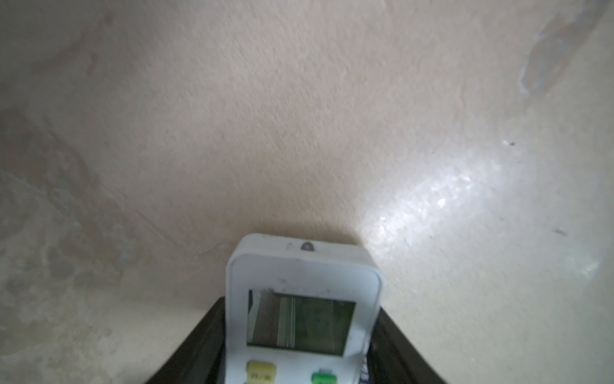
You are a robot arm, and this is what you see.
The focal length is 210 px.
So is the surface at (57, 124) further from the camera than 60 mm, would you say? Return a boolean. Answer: true
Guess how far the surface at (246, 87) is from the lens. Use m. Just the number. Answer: 0.071
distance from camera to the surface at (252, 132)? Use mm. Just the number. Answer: 75
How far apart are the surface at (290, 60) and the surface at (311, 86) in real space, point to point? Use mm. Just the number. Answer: 10
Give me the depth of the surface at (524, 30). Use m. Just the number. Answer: 0.064
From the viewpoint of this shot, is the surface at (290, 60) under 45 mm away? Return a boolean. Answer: false
